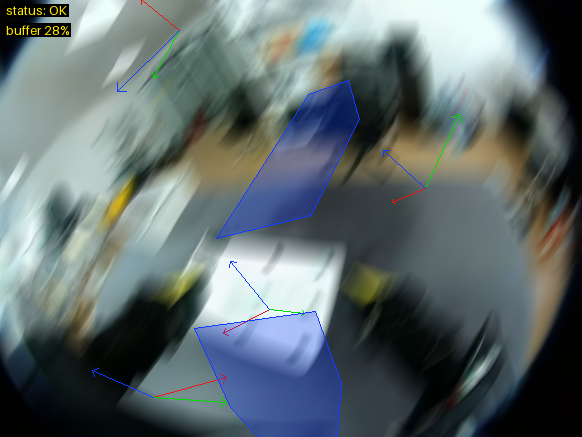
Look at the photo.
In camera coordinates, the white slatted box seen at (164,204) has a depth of 47cm.
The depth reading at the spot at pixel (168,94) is 346cm.
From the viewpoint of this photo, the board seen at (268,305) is 25cm away.
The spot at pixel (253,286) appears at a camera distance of 29cm.
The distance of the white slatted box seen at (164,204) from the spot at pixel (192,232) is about 13cm.
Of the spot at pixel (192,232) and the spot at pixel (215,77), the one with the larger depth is the spot at pixel (215,77).
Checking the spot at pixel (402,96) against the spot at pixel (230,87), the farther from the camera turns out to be the spot at pixel (230,87).
